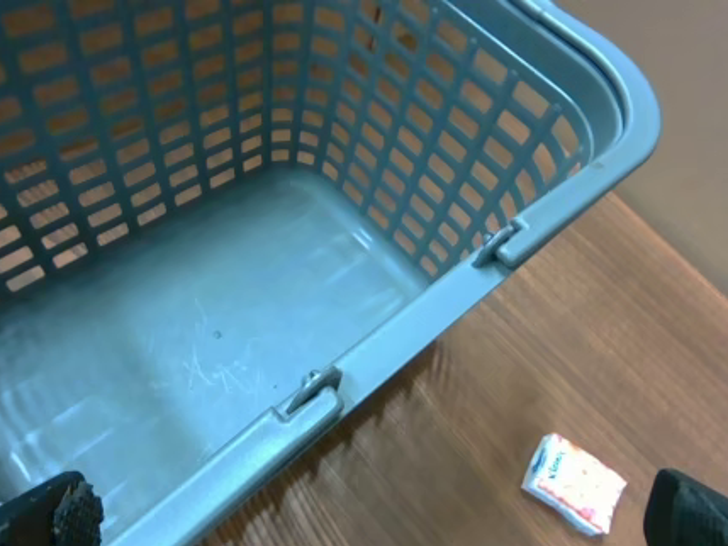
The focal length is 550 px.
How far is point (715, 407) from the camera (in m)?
0.54
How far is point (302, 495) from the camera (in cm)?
42.8
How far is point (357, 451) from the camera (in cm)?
45.4
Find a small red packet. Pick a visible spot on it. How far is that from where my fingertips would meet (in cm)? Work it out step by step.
Where the fingertips would meet: at (367, 501), depth ≈ 9.5 cm
Small red packet: at (574, 484), depth ≈ 44.0 cm
Forward = object depth − fingertip depth = 44.0 − 9.5 = 34.5 cm
Right of the fingertips ≈ 16.3 cm
Down from the fingertips ≈ 10.9 cm
Total distance = √(forward² + right² + down²) = √(34.5² + 16.3² + 10.9²) = 39.7 cm
